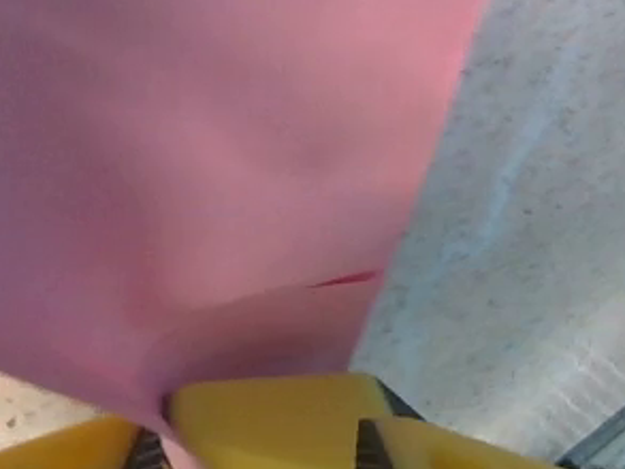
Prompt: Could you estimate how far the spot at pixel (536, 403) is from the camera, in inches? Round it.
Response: That's 16 in.

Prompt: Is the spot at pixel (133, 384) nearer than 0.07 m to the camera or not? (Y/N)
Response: N

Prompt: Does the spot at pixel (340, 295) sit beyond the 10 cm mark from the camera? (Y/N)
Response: Y

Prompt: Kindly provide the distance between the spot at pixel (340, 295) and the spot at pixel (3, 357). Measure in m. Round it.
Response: approx 0.08 m

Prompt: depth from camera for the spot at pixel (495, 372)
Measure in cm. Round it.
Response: 32 cm.

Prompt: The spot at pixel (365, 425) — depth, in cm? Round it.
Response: Estimated at 9 cm.

